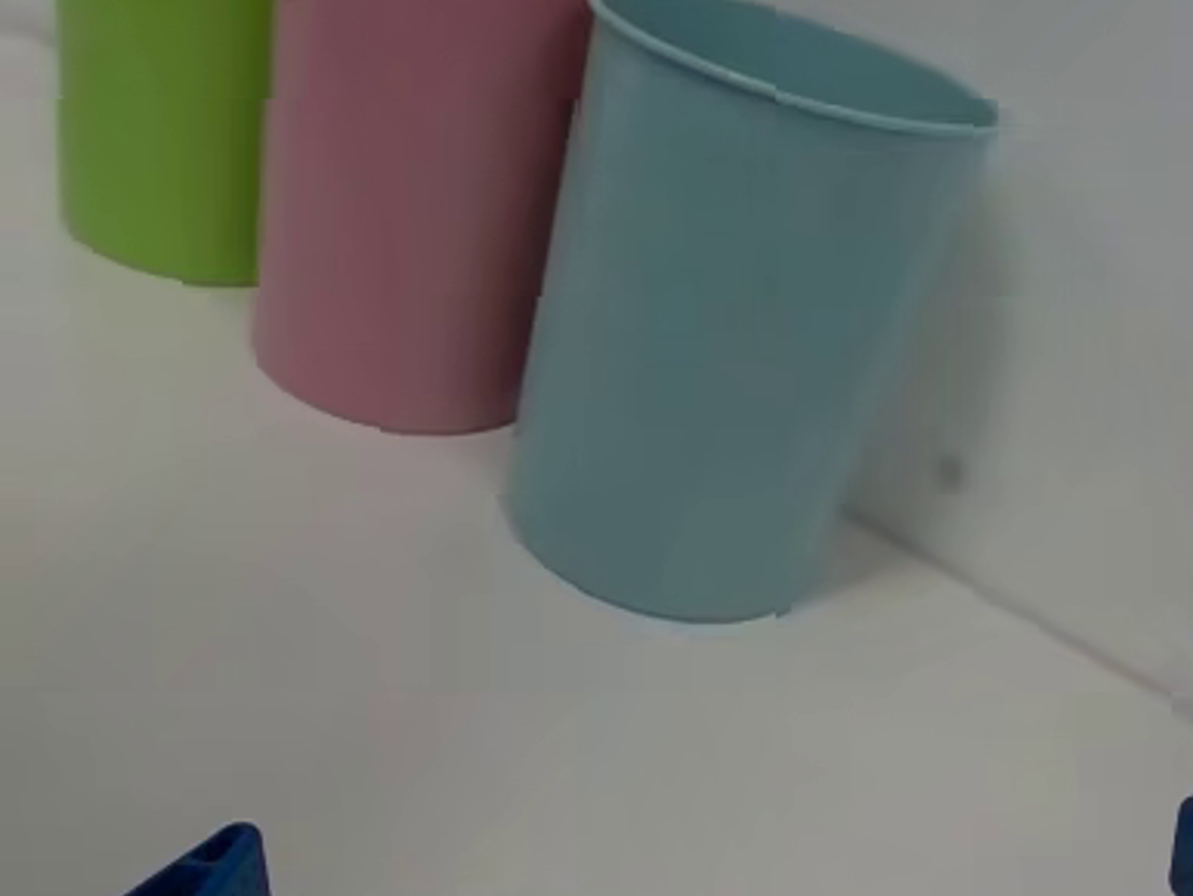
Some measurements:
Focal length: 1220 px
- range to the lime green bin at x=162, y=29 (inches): 22.7
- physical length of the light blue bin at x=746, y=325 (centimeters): 26.3
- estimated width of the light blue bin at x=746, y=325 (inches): 5.8
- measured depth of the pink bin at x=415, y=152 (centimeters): 49.8
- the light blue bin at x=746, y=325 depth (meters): 0.436
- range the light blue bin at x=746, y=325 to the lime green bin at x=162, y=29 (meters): 0.351
